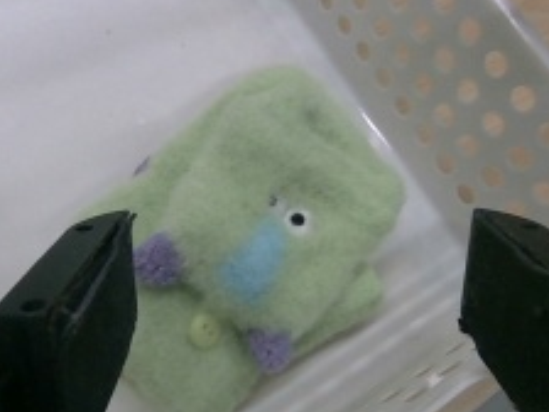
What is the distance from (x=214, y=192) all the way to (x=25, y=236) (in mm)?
79

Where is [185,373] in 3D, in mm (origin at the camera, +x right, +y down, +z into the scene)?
(-26, 49, 155)

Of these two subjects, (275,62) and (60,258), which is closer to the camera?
(60,258)

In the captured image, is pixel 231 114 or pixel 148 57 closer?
pixel 231 114

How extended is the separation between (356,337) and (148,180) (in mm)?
98

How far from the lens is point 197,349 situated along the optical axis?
15.7 cm

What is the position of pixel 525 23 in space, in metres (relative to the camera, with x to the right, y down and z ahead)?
(0.081, -0.059, 0.173)

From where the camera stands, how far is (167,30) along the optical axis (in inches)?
9.32

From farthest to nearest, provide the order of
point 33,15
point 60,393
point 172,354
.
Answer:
point 33,15
point 172,354
point 60,393

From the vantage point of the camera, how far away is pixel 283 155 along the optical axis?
0.169 meters

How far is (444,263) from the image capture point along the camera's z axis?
225 mm

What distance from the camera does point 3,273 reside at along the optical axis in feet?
0.594

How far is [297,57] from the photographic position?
0.248 m

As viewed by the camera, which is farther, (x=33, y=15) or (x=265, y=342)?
(x=33, y=15)

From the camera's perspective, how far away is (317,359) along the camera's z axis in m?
0.196

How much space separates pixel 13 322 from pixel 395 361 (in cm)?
16.6

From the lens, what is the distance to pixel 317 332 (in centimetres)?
18.4

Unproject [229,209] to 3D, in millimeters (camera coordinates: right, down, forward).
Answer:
(-14, 1, 159)

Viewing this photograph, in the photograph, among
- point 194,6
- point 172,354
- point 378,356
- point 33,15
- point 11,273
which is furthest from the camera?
point 194,6

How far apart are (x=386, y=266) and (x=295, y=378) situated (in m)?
0.060

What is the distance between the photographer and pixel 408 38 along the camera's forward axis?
207 mm

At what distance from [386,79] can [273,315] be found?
12.0cm

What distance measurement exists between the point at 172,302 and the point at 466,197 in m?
0.127
